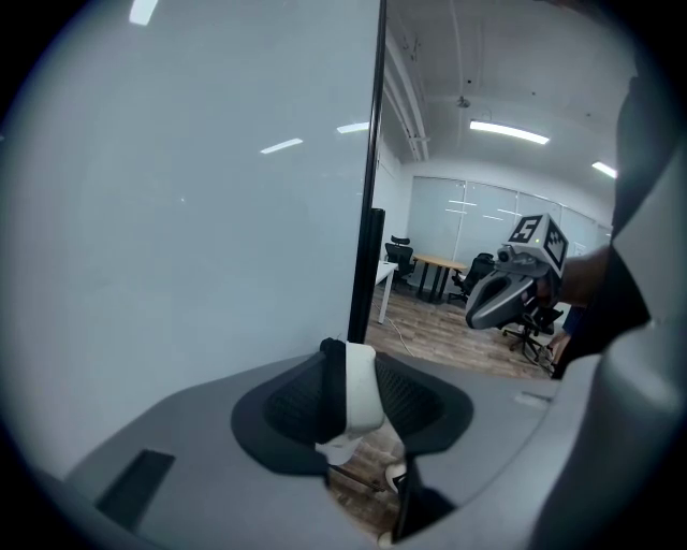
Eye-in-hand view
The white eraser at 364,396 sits 8.6 cm from the camera.
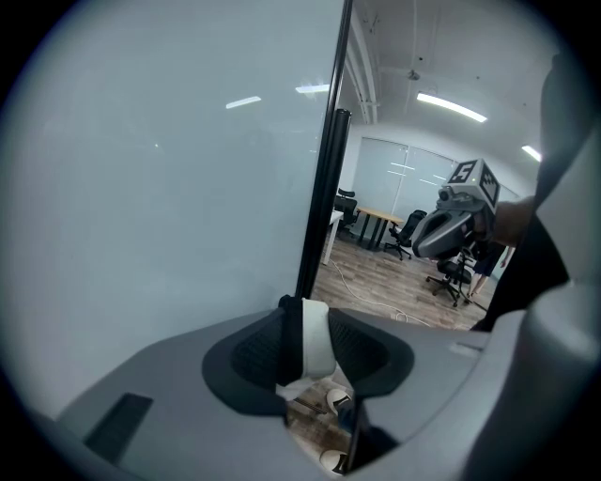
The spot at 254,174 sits 6.4 cm from the camera.
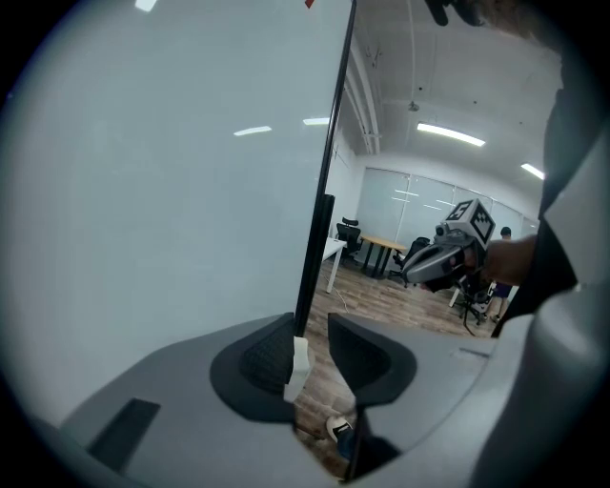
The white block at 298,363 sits 15.1 cm from the camera.
